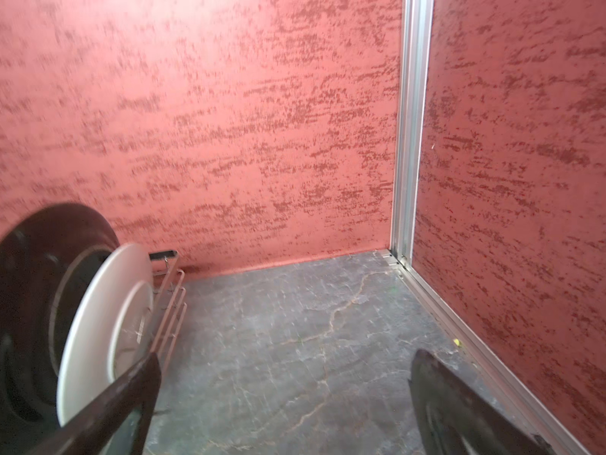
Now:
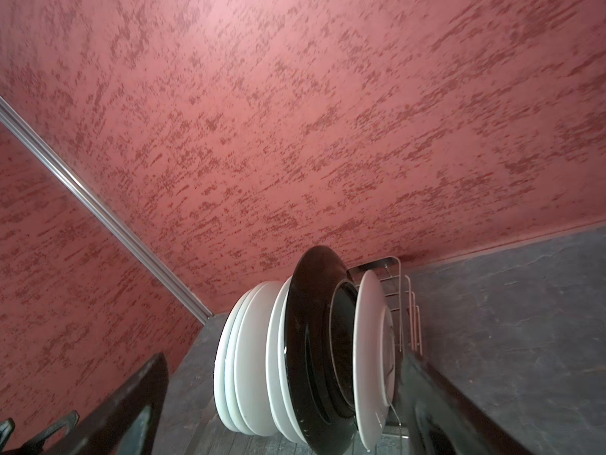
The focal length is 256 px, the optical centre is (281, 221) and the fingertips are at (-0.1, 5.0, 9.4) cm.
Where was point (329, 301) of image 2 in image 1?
[69, 261]
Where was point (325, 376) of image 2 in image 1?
[33, 357]
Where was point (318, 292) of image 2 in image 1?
[56, 247]
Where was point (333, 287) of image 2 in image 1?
[82, 248]
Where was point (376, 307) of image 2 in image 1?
[131, 277]
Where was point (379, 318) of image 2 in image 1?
[129, 289]
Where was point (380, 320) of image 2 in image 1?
[130, 292]
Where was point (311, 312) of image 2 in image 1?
[36, 267]
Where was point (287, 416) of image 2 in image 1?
out of view
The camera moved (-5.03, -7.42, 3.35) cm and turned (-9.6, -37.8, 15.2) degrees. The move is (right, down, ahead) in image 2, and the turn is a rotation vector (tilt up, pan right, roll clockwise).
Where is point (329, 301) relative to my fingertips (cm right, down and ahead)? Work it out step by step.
Match in image 1: (69, 261)
Lens distortion: small
With the camera's turn undone = (69, 261) rotated by (9.6, 37.8, -15.2) degrees = (281, 235)
Disparity in y = 235 - 301 = -66 px
Pixels from centre = 235 - 221 = 14 px
Depth = (focal length × move down - pixels from centre × move ahead) / disparity = (256 × (-7.42) - 14 × 3.35) / (-66) = (-1899.52 - 46.9) / (-66) = -1946.42 / (-66) = 29.5 cm
Right of the camera ≈ 5.5 cm
Down from the camera ≈ 8.6 cm
From the fingertips = (right, down, depth) - fingertips = (5.5, 8.6, 29.5) - (-0.1, 5.0, 9.4) = (5.6, 3.6, 20.1) cm
Would closing now pinch that exact spot? no
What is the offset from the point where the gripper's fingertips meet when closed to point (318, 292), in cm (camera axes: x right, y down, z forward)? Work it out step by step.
Match in image 1: (56, 247)
Lens distortion: small
With the camera's turn undone = (56, 247) rotated by (9.6, 37.8, -15.2) degrees = (270, 226)
Disparity in y = 226 - 292 = -66 px
Pixels from centre = 226 - 221 = 5 px
Depth = (focal length × move down - pixels from centre × move ahead) / disparity = (256 × (-7.42) - 5 × 3.35) / (-66) = (-1899.52 - 16.75) / (-66) = -1916.27 / (-66) = 29.0 cm
Right of the camera ≈ 4.2 cm
Down from the camera ≈ 7.5 cm
From the fingertips = (right, down, depth) - fingertips = (4.2, 7.5, 29.0) - (-0.1, 5.0, 9.4) = (4.3, 2.5, 19.6) cm
Would closing now pinch that exact spot? no
